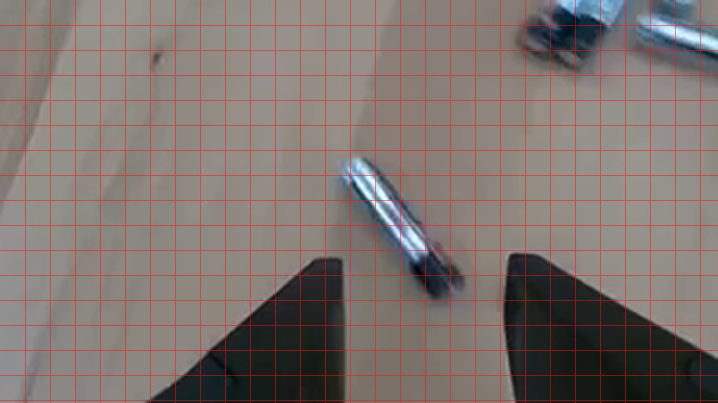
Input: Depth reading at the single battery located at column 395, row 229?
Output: 20cm
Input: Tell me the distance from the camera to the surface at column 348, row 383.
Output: 19cm
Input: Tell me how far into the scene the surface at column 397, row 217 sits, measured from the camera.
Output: 20cm
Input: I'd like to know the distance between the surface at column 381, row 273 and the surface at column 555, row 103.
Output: 7cm
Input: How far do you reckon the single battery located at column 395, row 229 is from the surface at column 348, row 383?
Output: 4cm
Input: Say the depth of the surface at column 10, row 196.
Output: 21cm
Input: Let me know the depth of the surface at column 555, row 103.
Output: 21cm
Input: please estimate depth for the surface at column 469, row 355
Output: 19cm
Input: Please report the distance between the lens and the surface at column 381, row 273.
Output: 20cm
